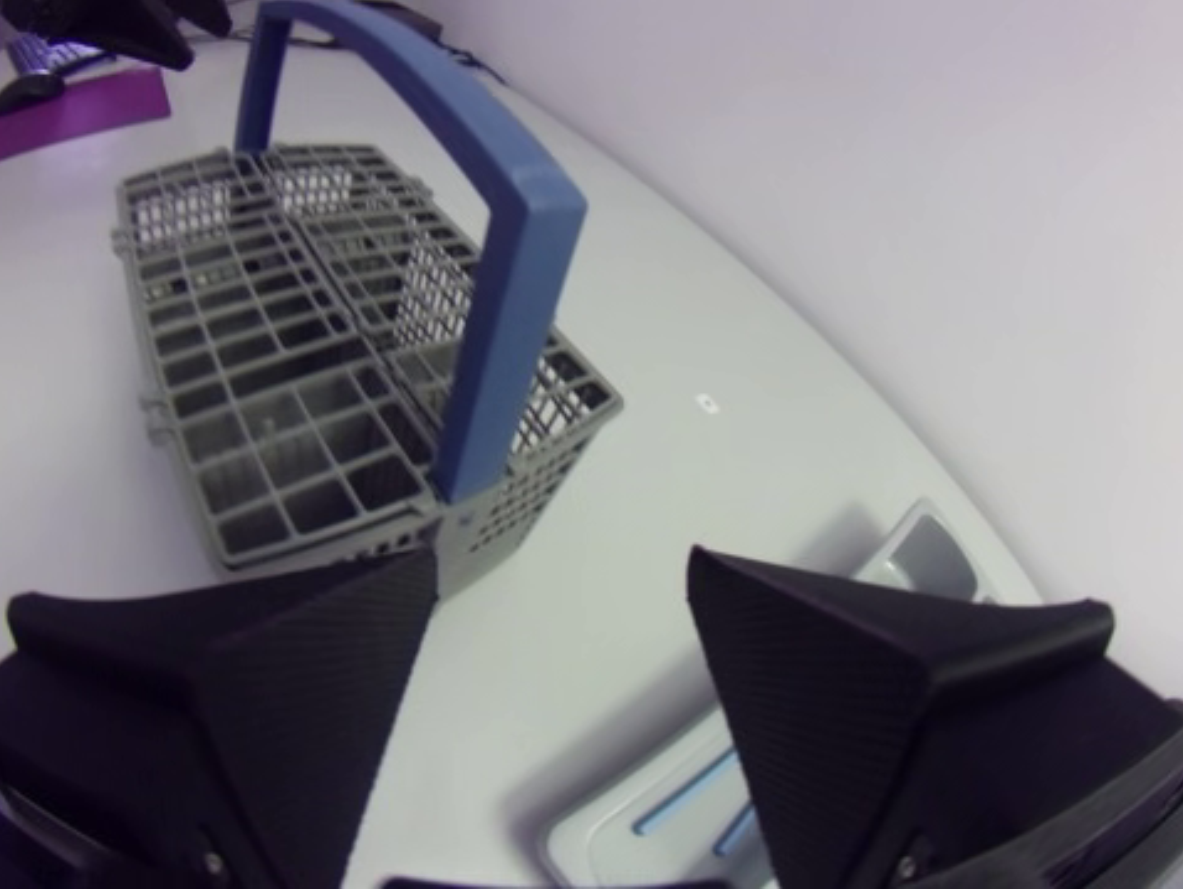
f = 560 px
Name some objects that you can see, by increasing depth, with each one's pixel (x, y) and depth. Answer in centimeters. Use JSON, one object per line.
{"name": "gray cutlery basket", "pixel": [303, 315], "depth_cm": 17.6}
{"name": "white plastic tray", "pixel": [684, 813], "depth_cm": 21.4}

